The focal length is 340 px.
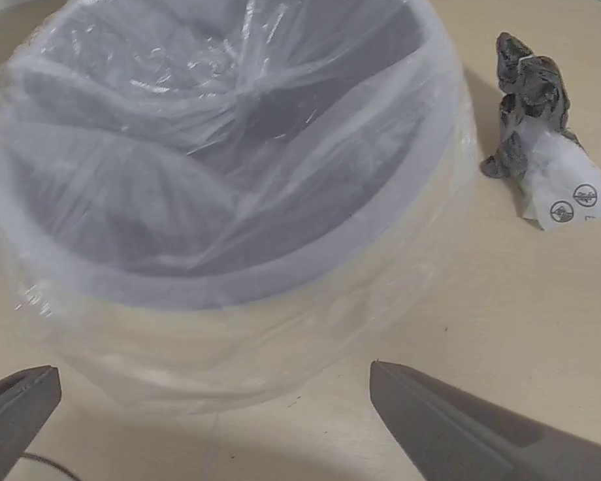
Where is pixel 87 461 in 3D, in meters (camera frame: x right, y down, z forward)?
(-0.211, 0.248, 0.284)

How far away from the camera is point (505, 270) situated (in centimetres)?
34.9

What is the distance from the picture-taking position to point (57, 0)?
0.501 metres

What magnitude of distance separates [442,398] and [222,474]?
301 mm

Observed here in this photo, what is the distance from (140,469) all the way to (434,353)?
312 mm

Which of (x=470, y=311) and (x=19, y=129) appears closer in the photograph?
(x=19, y=129)

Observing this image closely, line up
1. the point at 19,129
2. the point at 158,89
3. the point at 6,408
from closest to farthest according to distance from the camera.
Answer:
the point at 6,408 → the point at 19,129 → the point at 158,89

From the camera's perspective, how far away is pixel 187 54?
20.4cm

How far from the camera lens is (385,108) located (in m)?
0.145

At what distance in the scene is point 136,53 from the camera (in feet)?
0.616

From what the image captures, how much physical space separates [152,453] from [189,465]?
40mm

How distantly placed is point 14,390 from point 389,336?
31.7 centimetres

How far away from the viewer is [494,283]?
346 millimetres

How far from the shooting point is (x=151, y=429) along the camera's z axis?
0.299 metres

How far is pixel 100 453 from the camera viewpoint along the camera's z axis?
0.945 ft

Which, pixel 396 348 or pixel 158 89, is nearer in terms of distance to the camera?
pixel 158 89

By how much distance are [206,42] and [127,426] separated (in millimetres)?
364

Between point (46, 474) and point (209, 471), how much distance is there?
0.199 metres

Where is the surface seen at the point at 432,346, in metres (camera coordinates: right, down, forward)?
(0.131, 0.102, 0.329)

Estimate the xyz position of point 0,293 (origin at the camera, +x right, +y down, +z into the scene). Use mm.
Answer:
(-384, 82, 330)

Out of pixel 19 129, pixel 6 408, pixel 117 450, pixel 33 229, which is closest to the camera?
pixel 6 408

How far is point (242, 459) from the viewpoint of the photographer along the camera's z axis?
0.970 feet
